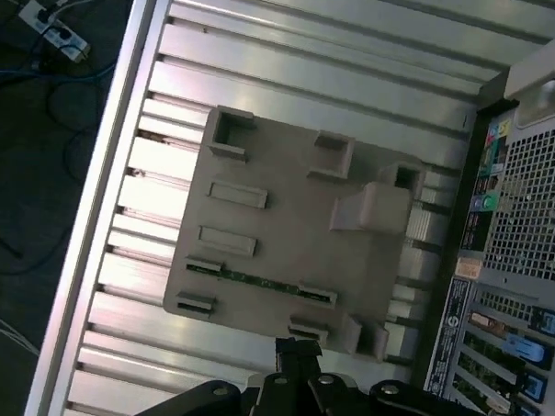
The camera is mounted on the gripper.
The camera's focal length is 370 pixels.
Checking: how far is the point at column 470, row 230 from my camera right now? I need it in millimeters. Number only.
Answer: 342
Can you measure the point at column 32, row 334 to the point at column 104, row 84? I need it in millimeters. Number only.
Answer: 842
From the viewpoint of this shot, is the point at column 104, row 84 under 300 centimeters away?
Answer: Yes.
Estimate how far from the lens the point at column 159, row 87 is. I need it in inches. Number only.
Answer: 14.3
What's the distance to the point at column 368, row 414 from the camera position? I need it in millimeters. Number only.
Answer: 96
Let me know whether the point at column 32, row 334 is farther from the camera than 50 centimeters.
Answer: Yes.
